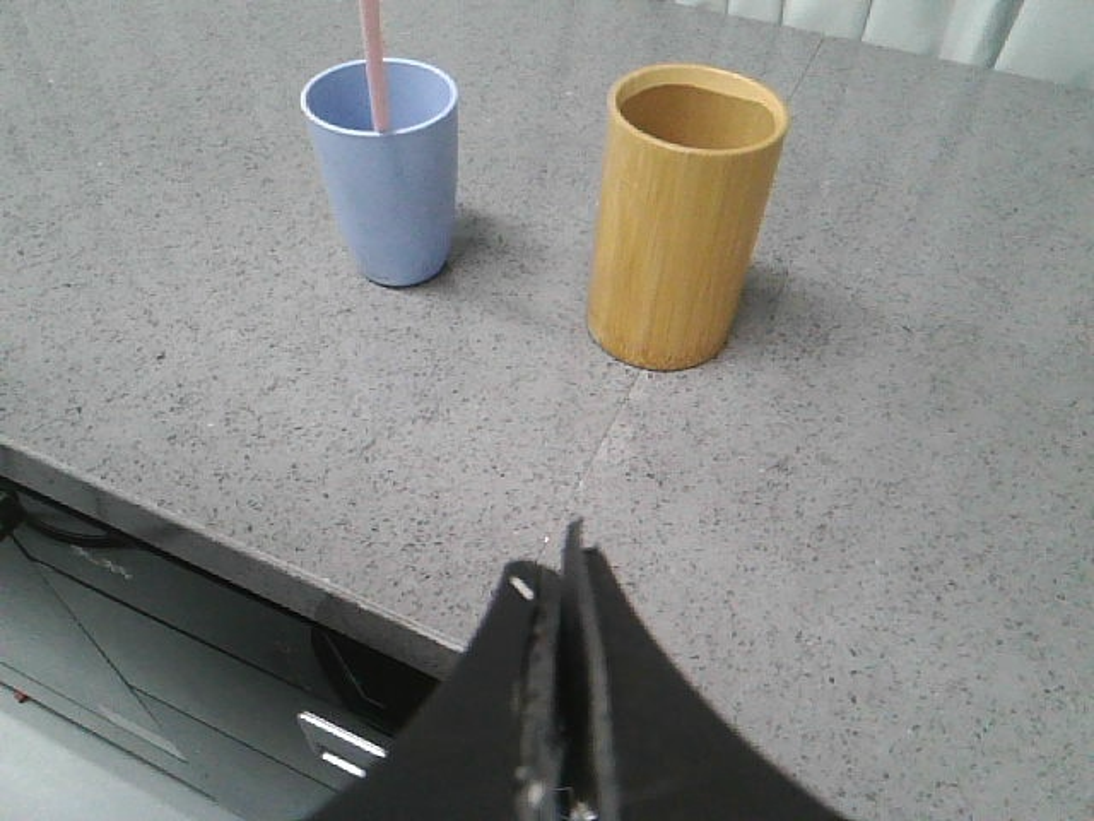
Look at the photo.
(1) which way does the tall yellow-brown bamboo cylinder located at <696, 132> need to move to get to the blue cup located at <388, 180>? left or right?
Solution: Left
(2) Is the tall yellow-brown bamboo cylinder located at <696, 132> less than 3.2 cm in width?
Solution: No
